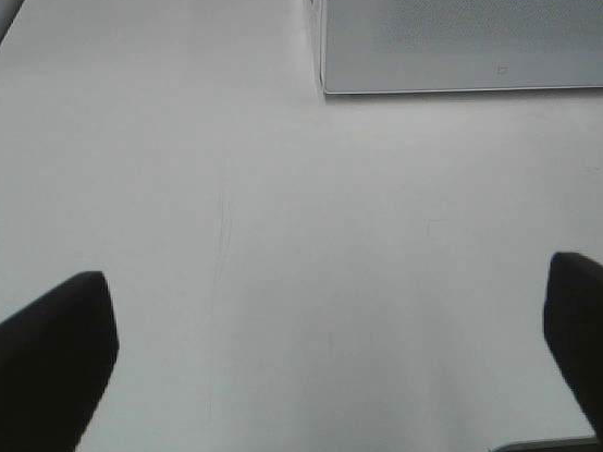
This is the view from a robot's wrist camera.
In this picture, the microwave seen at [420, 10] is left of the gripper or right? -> right
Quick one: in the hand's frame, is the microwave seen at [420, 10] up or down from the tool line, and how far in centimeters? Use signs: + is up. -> 3.6
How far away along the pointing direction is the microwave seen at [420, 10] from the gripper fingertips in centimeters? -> 37.7
